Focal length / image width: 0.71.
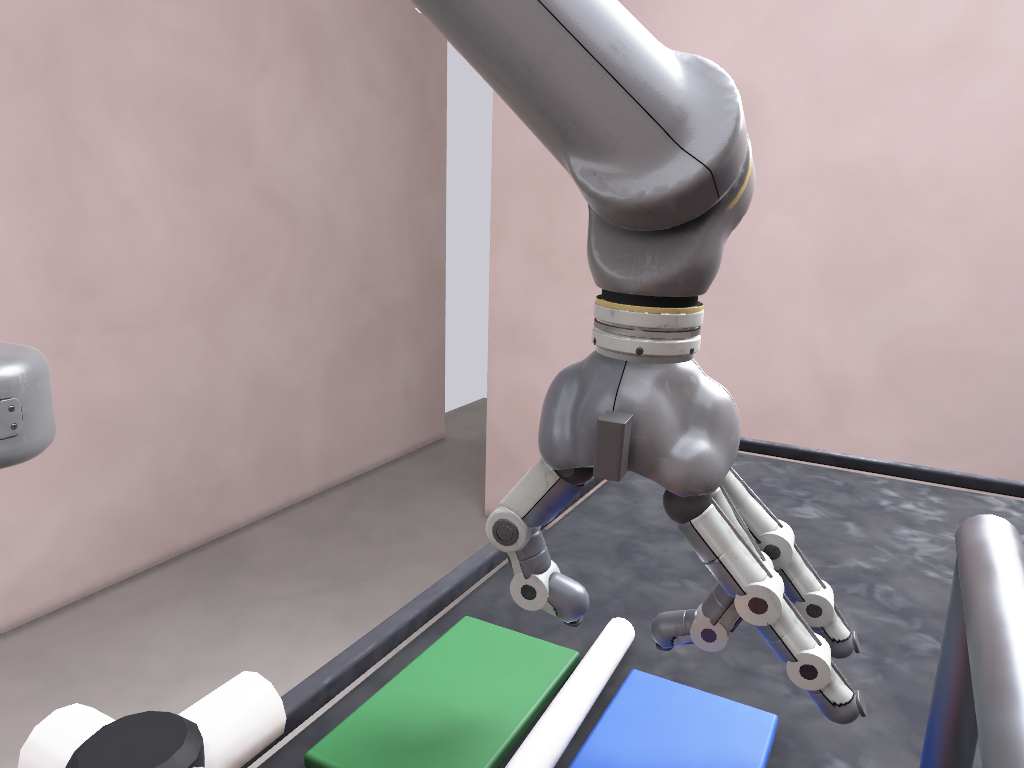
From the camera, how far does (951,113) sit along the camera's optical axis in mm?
1789

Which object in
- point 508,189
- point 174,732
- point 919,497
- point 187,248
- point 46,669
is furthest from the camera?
point 508,189

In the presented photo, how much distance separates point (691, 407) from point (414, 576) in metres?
1.95

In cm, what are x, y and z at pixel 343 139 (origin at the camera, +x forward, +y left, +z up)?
(270.9, 62.3, 90.4)

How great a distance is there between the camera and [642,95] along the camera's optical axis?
347 millimetres

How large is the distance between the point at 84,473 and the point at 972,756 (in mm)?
2161

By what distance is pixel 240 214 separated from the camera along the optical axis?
7.683 ft

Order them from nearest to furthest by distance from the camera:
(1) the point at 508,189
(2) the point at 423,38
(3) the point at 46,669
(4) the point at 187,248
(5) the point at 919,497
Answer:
1. (5) the point at 919,497
2. (3) the point at 46,669
3. (4) the point at 187,248
4. (1) the point at 508,189
5. (2) the point at 423,38

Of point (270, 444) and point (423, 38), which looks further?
point (423, 38)

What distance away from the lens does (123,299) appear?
2029 mm

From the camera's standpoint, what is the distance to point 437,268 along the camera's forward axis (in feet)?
11.01

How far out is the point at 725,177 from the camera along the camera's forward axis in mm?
349

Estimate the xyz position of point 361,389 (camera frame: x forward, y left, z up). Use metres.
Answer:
(2.988, 0.614, -0.022)

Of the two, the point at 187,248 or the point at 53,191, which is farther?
the point at 187,248

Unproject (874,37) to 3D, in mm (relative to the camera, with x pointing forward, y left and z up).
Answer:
(1836, -908, 868)

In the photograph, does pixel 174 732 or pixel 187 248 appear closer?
pixel 174 732

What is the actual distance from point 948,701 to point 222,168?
2.36 m

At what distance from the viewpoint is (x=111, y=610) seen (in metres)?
1.98

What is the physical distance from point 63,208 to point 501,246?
4.096 ft

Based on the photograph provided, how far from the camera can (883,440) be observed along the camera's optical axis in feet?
6.55

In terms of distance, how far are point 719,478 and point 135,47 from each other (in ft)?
7.09

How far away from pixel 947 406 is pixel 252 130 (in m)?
2.19

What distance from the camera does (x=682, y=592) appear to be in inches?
25.40
